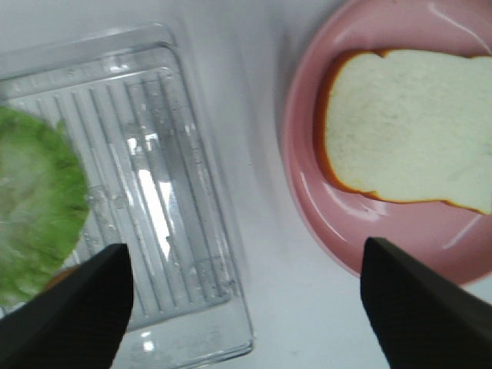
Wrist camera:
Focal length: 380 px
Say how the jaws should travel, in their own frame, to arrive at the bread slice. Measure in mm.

Should be 107mm to the right, 6mm up and 141mm forward.

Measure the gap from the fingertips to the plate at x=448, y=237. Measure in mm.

231mm away.

